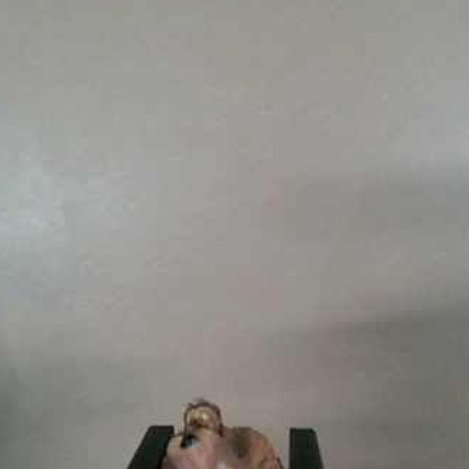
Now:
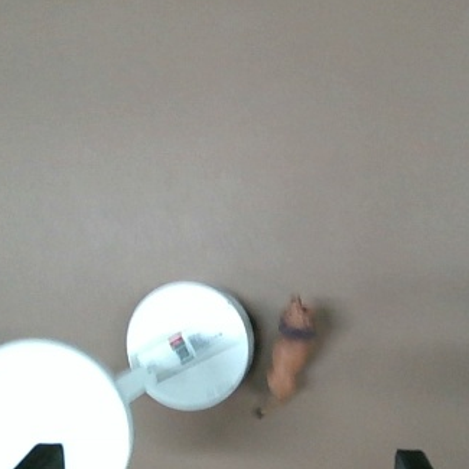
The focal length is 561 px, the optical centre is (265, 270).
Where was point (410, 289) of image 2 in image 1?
[179, 284]
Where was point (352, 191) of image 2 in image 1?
[52, 119]
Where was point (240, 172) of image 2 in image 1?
out of view
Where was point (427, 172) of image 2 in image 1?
[182, 70]
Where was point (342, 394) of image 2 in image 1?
out of view
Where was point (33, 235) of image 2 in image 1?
out of view
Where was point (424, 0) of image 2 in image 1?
out of view
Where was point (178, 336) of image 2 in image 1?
out of view
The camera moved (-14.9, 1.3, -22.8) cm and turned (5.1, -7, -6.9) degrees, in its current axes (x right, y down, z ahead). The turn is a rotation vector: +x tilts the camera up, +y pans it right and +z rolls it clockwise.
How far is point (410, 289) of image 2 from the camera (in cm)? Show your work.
Match in image 1: (179, 284)
Lens distortion: small
Without the rotation = (179, 284) rotated by (-5.1, 7, 6.9) degrees = (244, 327)
Disparity in x = 244 - 410 = -166 px
Pixels from centre = 244 - 265 = -21 px
Depth = (focal length · move right - pixels from centre · move ahead) / disparity = (561 · (-14.9) - (-21) · (-22.8)) / (-166) = (-8358.9 - 478.8) / (-166) = -8837.7 / (-166) = 53.2 cm
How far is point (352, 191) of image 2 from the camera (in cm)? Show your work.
Match in image 1: (52, 119)
Lens distortion: small
Without the rotation = (52, 119) rotated by (-5.1, 7, 6.9) degrees = (146, 157)
Disparity in x = 146 - 352 = -206 px
Pixels from centre = 146 - 265 = -119 px
Depth = (focal length · move right - pixels from centre · move ahead) / disparity = (561 · (-14.9) - (-119) · (-22.8)) / (-206) = (-8358.9 - 2713.2) / (-206) = -11072.1 / (-206) = 53.7 cm
